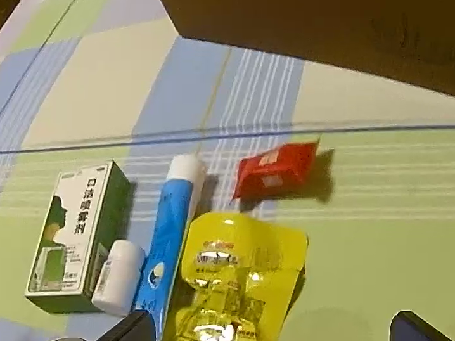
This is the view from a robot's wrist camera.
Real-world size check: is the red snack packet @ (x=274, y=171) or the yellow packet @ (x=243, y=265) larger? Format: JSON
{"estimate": "yellow packet"}

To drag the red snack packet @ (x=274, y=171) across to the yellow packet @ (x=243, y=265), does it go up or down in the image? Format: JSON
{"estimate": "down"}

